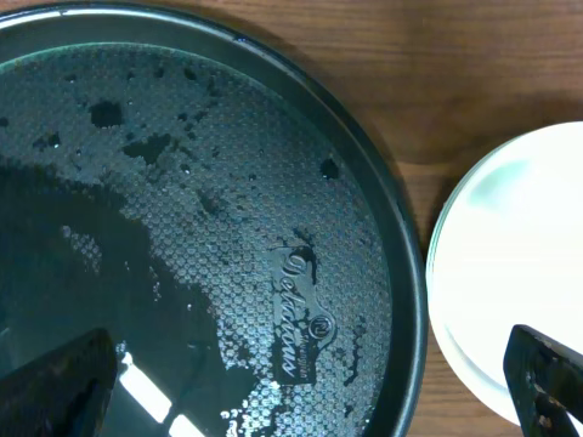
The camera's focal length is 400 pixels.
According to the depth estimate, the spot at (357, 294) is 24.9 cm from the camera.
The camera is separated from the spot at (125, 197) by 24.2 cm.
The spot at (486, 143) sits 25.6 cm from the camera.
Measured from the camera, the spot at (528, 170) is 24.5 cm away.
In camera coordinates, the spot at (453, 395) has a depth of 25.6 cm.
